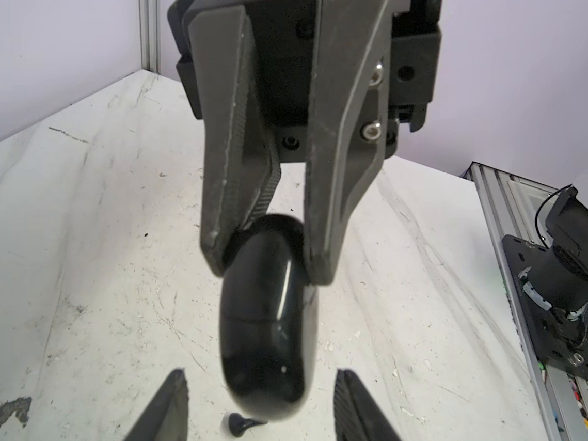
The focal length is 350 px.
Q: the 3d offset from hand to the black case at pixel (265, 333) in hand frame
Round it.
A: left: 0 inches, then up: 1 inch, then back: 0 inches
